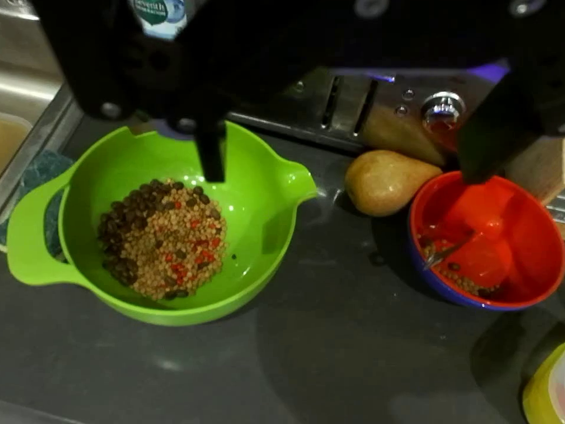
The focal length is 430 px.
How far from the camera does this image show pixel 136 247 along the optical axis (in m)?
0.361

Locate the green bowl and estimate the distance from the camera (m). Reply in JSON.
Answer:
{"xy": [259, 199], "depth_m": 0.388}

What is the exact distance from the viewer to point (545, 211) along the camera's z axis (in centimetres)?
40.1

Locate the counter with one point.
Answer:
(344,353)

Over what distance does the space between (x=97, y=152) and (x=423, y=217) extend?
0.977 feet

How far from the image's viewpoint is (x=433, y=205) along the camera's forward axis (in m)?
0.420

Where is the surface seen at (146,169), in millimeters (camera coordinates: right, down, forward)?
(-124, -39, 387)

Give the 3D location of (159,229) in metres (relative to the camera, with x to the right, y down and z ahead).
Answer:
(-0.108, 0.015, 0.372)

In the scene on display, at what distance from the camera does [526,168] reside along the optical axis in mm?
438

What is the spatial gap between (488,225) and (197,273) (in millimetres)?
280

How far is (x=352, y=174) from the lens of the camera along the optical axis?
42.9 centimetres

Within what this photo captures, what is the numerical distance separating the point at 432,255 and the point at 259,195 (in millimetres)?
166

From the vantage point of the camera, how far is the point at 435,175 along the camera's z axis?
16.69 inches

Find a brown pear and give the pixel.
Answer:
(384, 182)

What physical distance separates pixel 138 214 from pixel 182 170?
59 millimetres

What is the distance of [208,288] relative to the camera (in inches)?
14.32

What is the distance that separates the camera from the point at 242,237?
1.278 ft

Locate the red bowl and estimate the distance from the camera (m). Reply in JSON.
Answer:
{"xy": [535, 242], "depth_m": 0.406}
